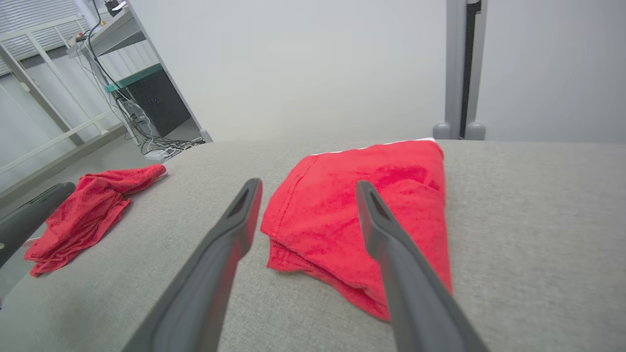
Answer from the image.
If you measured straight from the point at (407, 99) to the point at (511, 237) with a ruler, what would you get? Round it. approx 47 cm
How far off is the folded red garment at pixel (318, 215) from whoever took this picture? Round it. Maybe 20 cm.
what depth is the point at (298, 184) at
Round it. 24 cm, roughly.
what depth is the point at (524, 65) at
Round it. The point at (524, 65) sits about 44 cm away.
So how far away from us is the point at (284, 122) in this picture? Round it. Roughly 84 cm.
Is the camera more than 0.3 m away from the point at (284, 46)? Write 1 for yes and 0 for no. 1
